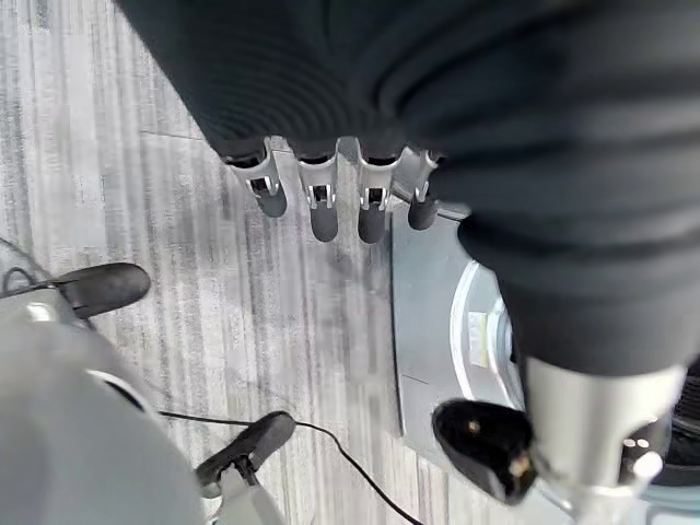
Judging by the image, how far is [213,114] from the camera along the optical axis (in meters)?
0.08

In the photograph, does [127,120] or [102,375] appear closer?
[102,375]

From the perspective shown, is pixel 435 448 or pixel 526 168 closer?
pixel 526 168

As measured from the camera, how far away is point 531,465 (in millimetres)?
93

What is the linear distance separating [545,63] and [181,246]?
1.901ft

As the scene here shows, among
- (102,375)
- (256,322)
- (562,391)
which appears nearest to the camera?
(562,391)

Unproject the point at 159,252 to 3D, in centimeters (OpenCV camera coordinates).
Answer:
(-30.3, -4.4, 52.3)

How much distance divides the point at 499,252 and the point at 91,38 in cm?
65.6

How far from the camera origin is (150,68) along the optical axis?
1.682ft

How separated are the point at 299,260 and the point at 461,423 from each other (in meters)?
0.56

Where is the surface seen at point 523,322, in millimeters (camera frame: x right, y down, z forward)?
(35, 9, 74)

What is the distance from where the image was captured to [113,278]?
0.49m

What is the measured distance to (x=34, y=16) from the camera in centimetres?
43.8

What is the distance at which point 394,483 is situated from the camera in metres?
0.77

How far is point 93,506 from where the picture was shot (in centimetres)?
13.3

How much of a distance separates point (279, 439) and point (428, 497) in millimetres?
439

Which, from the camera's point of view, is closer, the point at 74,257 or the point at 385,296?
the point at 74,257

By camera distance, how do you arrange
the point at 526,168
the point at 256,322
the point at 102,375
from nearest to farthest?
the point at 526,168
the point at 102,375
the point at 256,322

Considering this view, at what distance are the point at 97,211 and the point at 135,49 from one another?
243mm

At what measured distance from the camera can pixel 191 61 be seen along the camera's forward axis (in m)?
0.07

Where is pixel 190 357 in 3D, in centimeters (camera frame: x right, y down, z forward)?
(-26.7, 12.1, 54.5)

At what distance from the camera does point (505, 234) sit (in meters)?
0.07

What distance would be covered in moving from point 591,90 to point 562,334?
4.3 cm
